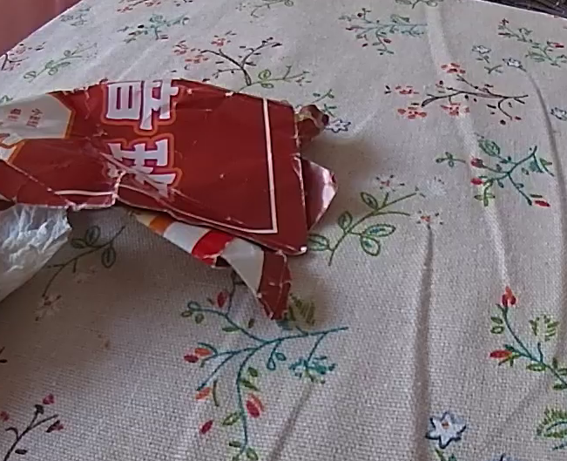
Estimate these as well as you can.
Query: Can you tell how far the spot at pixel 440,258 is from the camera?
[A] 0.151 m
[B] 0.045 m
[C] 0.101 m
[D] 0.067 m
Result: A
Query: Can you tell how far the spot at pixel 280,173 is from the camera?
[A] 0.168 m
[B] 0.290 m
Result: A
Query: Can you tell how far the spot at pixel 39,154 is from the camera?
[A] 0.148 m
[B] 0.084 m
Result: A
